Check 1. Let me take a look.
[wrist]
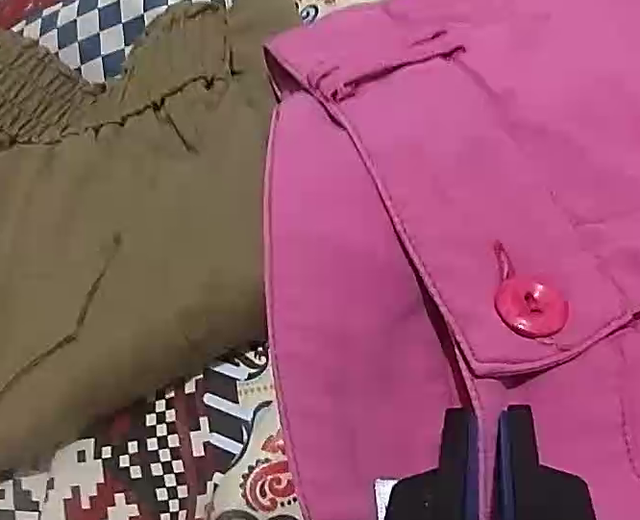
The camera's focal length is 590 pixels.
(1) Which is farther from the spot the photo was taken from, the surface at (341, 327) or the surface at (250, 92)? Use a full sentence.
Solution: Of the surface at (341, 327) and the surface at (250, 92), the more remote from the camera is the surface at (250, 92).
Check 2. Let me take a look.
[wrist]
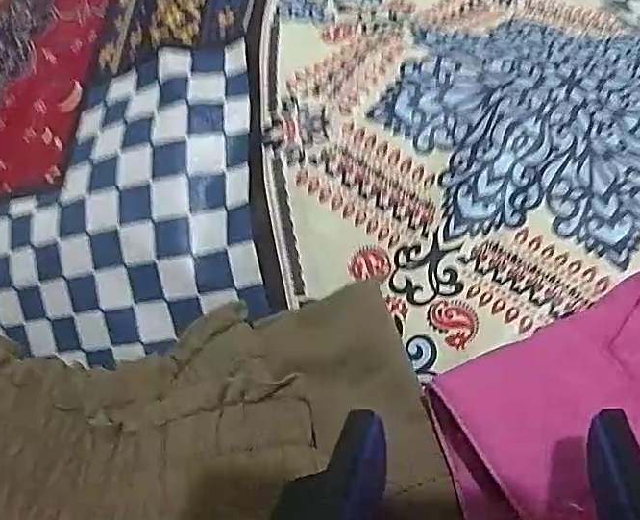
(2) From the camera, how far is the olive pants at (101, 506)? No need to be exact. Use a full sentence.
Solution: From where the picture was taken, the olive pants at (101, 506) are about 6 in away.
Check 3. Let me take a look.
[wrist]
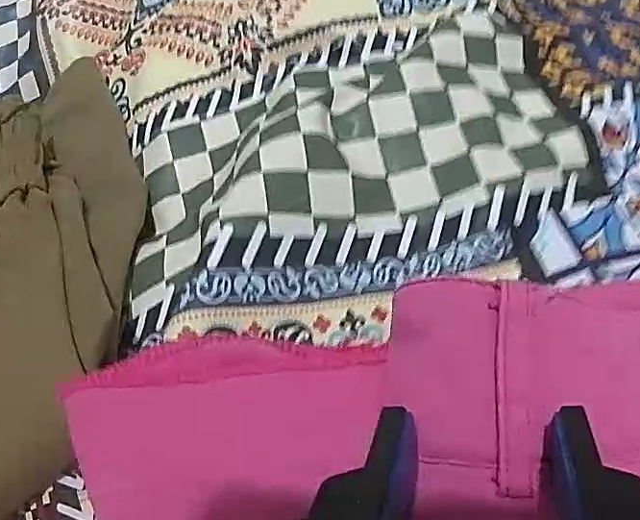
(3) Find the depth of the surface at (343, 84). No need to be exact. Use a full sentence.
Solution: In this image, the depth of the surface at (343, 84) is roughly 8 in.
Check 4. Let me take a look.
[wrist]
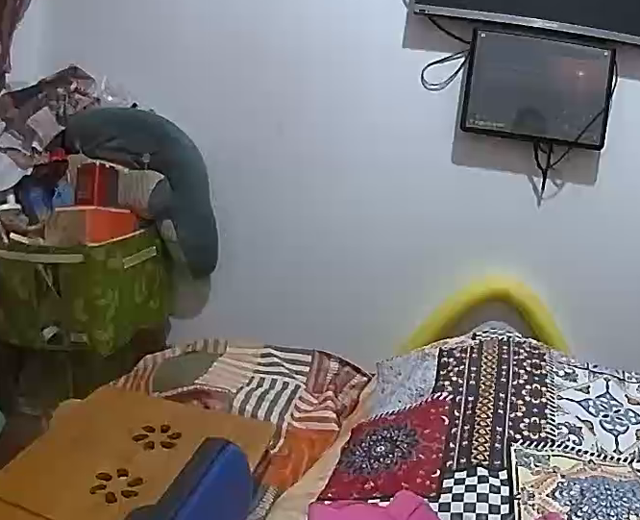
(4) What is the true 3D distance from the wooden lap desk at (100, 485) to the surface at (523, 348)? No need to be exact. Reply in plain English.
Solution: Straight-line distance, the wooden lap desk at (100, 485) to the surface at (523, 348): 28 in.
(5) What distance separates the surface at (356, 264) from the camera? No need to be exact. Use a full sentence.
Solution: The surface at (356, 264) has a depth from the camera of 69 in.
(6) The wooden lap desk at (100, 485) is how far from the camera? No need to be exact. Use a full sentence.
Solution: Seen from the camera, the wooden lap desk at (100, 485) lies at a depth of 28 in.
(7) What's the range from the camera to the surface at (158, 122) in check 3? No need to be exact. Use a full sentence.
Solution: The photo places the surface at (158, 122) in check 3 at a depth of 10 in.
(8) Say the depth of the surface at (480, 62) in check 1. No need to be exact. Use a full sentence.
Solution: The surface at (480, 62) in check 1 appears at a camera distance of 7 in.
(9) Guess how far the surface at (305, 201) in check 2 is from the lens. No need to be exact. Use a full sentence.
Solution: The camera depth at the surface at (305, 201) in check 2 is 8 in.
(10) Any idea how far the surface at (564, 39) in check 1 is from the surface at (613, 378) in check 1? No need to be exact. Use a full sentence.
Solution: The surface at (613, 378) in check 1 lies at a distance from the surface at (564, 39) in check 1 of about 5 in.
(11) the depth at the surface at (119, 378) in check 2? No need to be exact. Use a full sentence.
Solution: The distance from the camera to the surface at (119, 378) in check 2 comes out to 8 in.
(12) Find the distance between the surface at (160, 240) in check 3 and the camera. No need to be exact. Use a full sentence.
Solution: The camera depth at the surface at (160, 240) in check 3 is 8 in.
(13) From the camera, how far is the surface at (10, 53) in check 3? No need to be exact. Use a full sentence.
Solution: From the look of it, the surface at (10, 53) in check 3 is 11 in from the camera.
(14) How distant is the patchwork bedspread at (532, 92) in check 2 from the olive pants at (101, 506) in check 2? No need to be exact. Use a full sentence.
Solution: The 3D distance between the olive pants at (101, 506) in check 2 and the patchwork bedspread at (532, 92) in check 2 comes to 8 in.
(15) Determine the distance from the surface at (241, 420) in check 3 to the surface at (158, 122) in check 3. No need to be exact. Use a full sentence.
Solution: A straight line from the surface at (241, 420) in check 3 to the surface at (158, 122) in check 3 would be 6 in long.
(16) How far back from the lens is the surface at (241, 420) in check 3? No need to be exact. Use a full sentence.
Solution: The estimated depth of the surface at (241, 420) in check 3 from the camera is 5 in.
